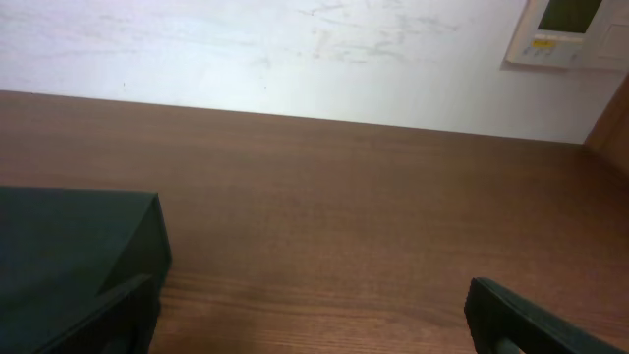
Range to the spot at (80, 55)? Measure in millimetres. Maybe 562 mm.
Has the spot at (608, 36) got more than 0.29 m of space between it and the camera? yes
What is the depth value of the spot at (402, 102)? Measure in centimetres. Roughly 59.5 cm from the viewpoint.
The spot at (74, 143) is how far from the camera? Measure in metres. I'd estimate 0.469 m.
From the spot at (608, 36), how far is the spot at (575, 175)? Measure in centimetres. Around 22.4 cm, point to point.
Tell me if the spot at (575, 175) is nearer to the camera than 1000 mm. yes
